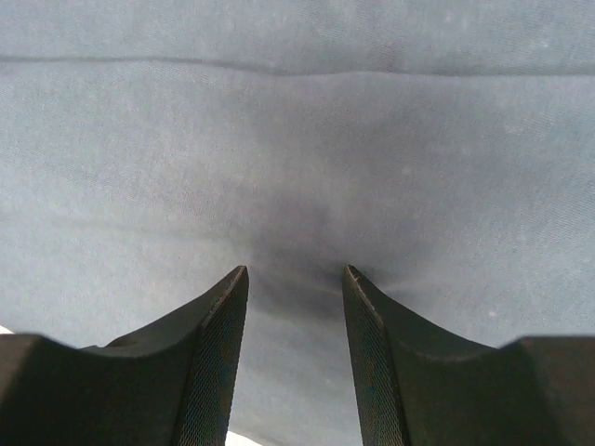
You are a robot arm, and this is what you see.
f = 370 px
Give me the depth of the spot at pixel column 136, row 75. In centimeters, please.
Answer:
15 cm
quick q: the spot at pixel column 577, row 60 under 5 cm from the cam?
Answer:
no
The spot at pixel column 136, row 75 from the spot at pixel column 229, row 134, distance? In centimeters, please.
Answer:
5 cm
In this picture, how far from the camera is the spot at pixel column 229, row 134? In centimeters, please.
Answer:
15 cm
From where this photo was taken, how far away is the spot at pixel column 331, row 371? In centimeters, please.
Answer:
17 cm
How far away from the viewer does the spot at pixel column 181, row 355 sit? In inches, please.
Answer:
3 in
